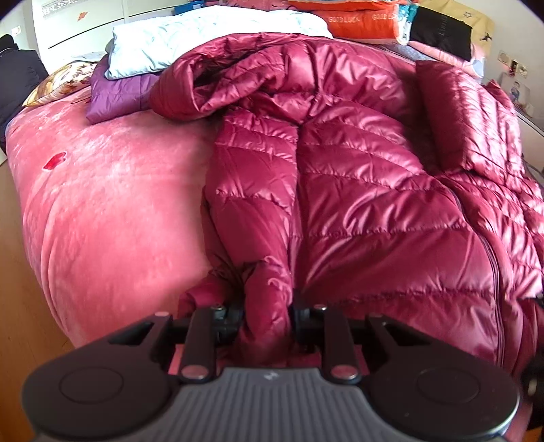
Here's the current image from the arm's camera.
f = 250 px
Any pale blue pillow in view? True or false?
true
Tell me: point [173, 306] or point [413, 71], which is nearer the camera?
point [173, 306]
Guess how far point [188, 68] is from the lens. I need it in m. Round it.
0.19 meters
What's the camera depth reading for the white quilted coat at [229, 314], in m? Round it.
I can't answer that: there isn't a white quilted coat in the photo.
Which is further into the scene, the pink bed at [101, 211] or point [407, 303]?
the pink bed at [101, 211]
